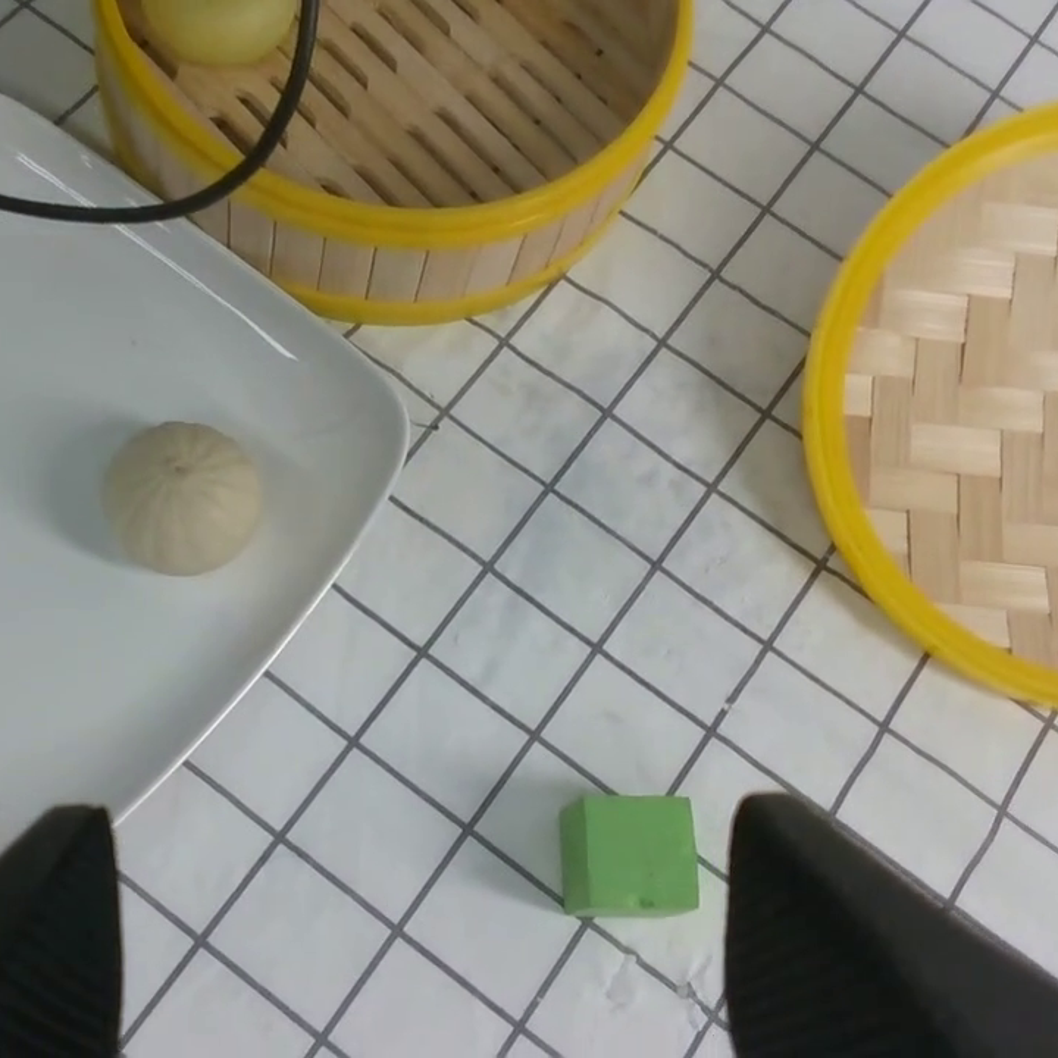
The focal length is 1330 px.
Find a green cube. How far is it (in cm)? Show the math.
Pixel: (626, 835)
Endpoints: (562, 856), (695, 856)
Apparent size = 695 - 562 = 133 px
Actual size ≈ 4.1 cm
Distance from the camera = focal length · actual size / apparent size = 1330 · 4.1 / 133 = 41.0 cm
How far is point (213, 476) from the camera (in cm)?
43.5
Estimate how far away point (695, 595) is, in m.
0.48
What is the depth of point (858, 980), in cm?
9.0
